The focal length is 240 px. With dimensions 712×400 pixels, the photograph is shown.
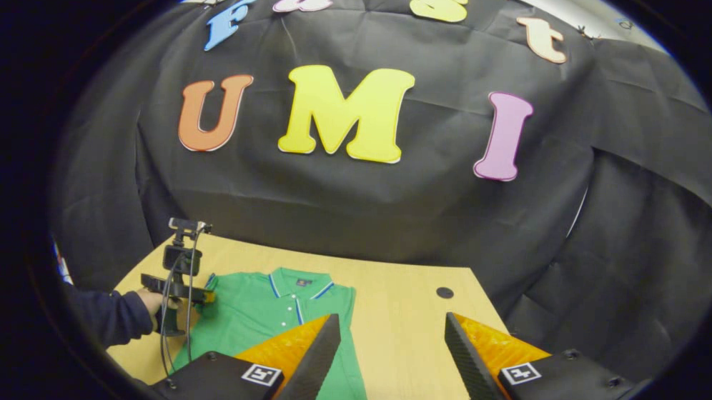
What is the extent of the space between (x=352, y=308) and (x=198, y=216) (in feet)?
2.300

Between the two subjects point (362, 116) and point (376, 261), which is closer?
point (362, 116)

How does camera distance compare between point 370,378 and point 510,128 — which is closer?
point 370,378

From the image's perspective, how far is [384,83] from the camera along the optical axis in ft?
1.951

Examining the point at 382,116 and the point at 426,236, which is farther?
the point at 426,236

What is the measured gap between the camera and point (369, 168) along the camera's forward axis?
2.191 feet

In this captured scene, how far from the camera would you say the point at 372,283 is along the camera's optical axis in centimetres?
63.5

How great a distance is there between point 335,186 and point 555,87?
2.951ft

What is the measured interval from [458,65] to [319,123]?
48.4 centimetres

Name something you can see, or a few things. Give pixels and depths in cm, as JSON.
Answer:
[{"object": "creased black cloth wall", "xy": [374, 206], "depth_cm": 69.7}]

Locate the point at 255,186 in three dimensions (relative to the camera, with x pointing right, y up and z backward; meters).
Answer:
(-0.333, 0.057, -0.703)

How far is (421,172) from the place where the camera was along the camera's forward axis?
2.138ft

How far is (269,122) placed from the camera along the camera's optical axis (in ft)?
2.133

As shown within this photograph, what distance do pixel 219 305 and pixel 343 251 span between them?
45.5cm

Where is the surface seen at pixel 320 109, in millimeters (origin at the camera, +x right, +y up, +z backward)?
(-114, 308, -634)

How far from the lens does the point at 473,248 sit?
2.318ft

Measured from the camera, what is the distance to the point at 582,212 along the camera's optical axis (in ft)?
1.829

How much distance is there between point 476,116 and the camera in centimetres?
58.4
